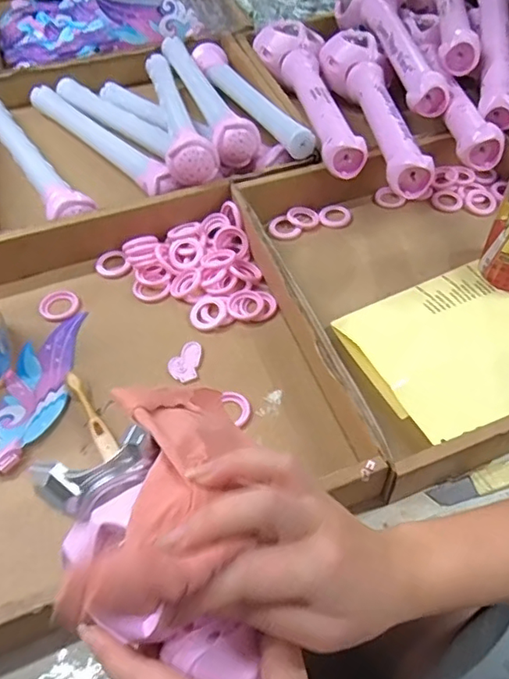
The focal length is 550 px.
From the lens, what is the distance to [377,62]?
2.349ft

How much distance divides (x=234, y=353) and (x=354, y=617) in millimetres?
305

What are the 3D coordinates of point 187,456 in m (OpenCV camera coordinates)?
(-0.033, 0.060, 0.283)

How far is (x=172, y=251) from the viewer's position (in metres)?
0.601

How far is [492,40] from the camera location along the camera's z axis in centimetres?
65.2

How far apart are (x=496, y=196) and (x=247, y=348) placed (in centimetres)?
36.5

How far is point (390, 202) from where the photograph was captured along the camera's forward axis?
0.643m

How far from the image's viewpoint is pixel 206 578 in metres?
0.240

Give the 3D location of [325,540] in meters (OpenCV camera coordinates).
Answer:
(0.035, 0.097, 0.259)

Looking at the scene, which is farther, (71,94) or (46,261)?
(71,94)

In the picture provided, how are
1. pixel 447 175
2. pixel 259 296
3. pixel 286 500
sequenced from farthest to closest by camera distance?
pixel 447 175 > pixel 259 296 > pixel 286 500

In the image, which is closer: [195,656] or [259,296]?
[195,656]

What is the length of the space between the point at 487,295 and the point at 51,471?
1.453 feet

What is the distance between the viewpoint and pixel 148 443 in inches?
11.43

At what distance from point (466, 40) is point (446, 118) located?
0.091 m

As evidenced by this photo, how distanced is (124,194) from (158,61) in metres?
0.245

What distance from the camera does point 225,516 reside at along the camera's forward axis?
0.246 meters

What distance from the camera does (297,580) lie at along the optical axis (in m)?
0.247

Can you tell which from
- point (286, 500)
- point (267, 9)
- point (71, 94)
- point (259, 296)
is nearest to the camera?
point (286, 500)

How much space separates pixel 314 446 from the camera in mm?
455

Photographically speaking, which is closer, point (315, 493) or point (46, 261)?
point (315, 493)

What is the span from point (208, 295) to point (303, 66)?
1.184ft

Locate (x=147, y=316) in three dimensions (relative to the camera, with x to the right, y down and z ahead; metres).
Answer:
(-0.105, -0.022, 0.568)
